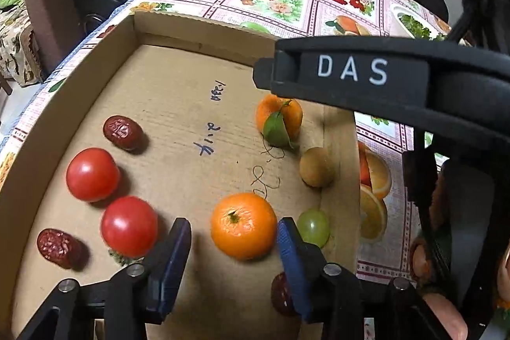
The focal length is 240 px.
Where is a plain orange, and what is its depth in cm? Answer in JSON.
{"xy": [243, 225], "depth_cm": 11.9}
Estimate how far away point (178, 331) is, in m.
0.110
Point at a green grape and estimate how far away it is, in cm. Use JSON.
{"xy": [313, 227], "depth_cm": 13.4}
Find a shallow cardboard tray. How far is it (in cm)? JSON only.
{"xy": [62, 108], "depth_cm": 14.0}
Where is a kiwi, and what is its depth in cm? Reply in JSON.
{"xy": [316, 167], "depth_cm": 15.2}
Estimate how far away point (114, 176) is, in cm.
12.9
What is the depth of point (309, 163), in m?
0.154
